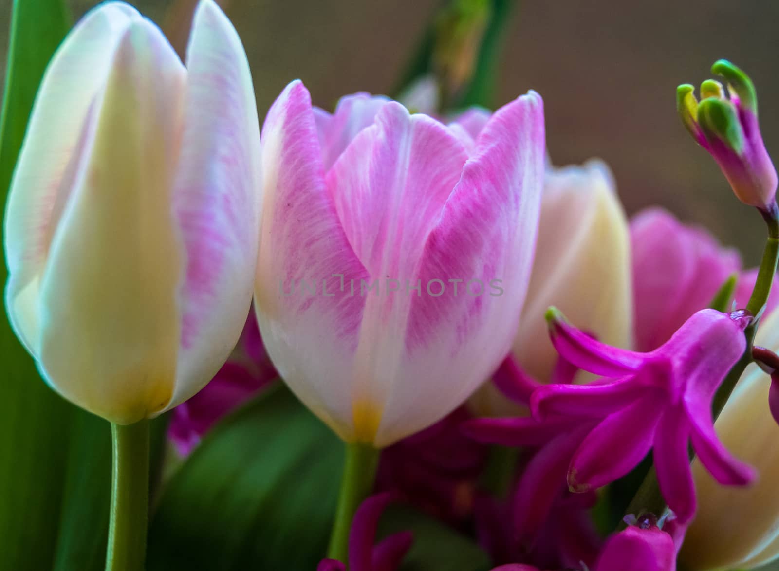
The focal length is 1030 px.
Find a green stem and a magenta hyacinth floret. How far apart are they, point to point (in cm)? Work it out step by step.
Green stem: pixel (352, 494), depth ≈ 16.2 cm
Magenta hyacinth floret: pixel (649, 406), depth ≈ 13.8 cm
Offset in the image plane ≈ 4.4 cm
Depth offset = 16.2 − 13.8 = 2.4 cm
Straight-line distance = √(offset in the image plane² + depth offset²) = √(4.4² + 2.4²) = 5.0 cm
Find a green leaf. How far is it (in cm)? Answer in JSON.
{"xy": [275, 500], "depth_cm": 18.6}
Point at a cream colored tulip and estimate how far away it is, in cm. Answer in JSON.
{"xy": [573, 272], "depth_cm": 19.4}
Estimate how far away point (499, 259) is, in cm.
14.6
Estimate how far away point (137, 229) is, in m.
0.129
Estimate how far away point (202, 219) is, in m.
0.128
